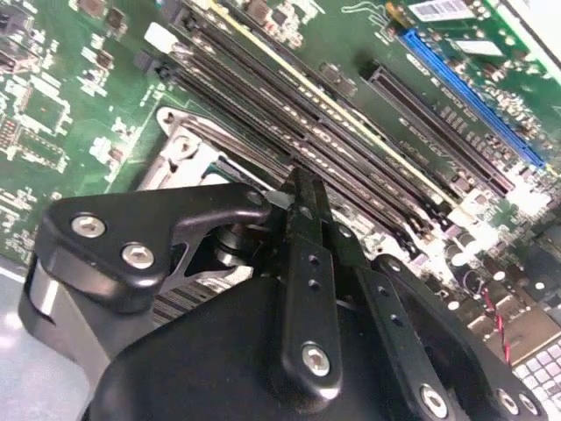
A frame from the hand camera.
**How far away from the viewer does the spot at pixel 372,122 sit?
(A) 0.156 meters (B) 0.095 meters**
A

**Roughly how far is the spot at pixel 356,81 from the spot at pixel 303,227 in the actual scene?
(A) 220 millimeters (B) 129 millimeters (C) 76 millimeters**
C

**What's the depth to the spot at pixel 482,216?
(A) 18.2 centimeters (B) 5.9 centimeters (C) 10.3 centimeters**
A

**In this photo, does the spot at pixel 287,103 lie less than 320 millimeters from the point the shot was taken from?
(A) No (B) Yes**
B

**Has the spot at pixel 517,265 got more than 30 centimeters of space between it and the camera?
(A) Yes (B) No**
B

